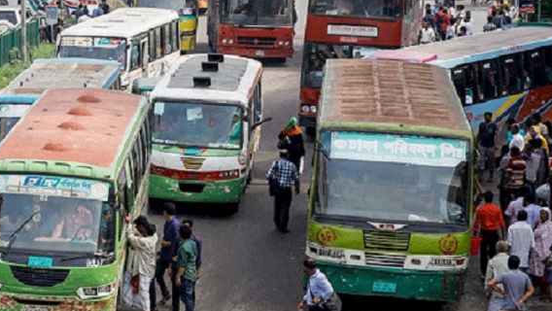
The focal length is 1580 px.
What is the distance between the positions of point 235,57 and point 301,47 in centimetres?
2257

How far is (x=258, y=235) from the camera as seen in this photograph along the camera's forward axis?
84.5 ft

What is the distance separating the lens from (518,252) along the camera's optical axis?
68.9 feet

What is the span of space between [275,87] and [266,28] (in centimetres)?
357

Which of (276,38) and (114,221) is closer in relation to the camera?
(114,221)

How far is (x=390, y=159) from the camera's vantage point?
20627mm

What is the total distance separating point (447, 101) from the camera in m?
23.3

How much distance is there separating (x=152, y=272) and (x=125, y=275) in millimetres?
516

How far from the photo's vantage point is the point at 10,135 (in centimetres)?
2021

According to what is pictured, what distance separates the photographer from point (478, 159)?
30.2 m

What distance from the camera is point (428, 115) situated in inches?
856

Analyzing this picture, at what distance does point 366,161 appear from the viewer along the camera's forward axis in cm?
2065

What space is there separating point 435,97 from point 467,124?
1948 millimetres

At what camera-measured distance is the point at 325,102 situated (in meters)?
22.7

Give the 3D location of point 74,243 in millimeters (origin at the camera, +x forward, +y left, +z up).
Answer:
(18686, 2370, -1034)

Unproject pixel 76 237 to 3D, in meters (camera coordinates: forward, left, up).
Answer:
(18.73, 2.35, -0.97)

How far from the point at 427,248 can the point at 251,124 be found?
8.57m

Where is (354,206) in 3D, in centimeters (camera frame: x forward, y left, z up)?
(2040, -101, -66)

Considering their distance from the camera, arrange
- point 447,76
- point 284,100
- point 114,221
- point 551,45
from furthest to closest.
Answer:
point 284,100, point 551,45, point 447,76, point 114,221

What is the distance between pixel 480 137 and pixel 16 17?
89.0 feet

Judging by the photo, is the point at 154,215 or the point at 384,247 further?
the point at 154,215

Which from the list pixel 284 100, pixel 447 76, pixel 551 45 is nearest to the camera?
pixel 447 76

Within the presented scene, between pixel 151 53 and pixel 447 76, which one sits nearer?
pixel 447 76
